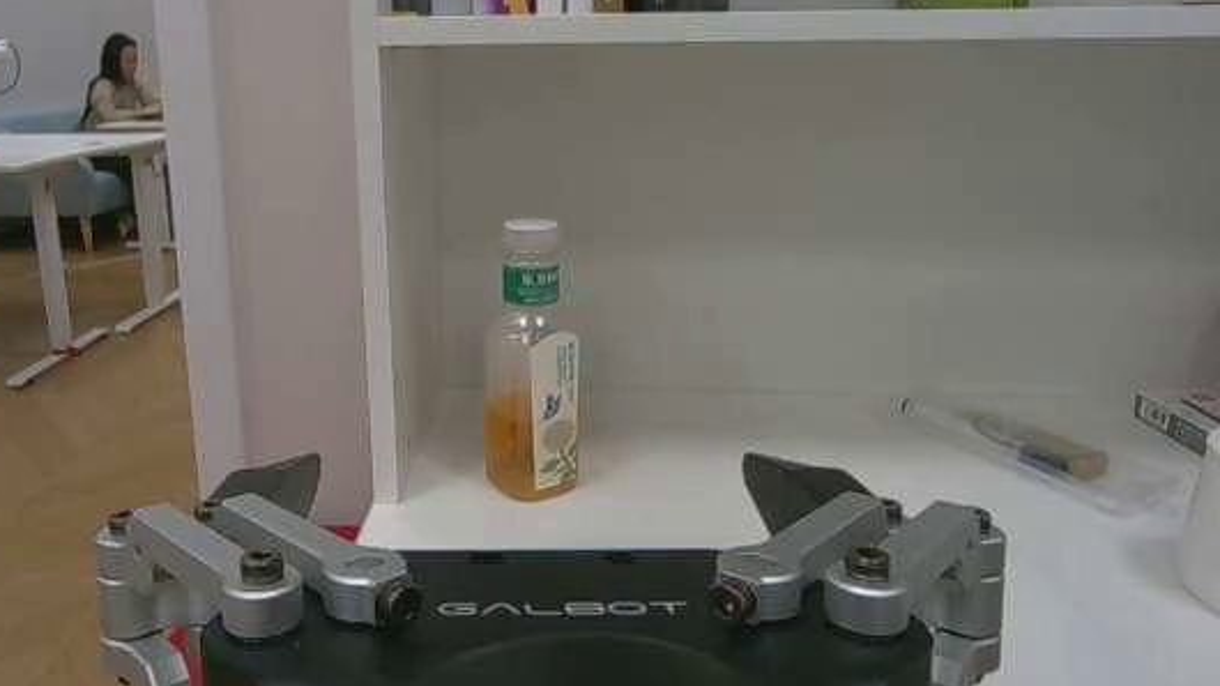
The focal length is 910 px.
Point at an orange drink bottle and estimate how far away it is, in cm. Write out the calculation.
Location: (530, 362)
Opposite edges: (532, 219), (532, 500)
Size in pixels = 500 - 219 = 281 px
True size ≈ 20.5 cm
Depth = focal length * true size / size in pixels = 910 * 20.5 / 281 = 66.4 cm
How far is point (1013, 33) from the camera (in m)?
0.540
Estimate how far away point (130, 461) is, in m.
2.456
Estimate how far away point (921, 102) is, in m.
0.792
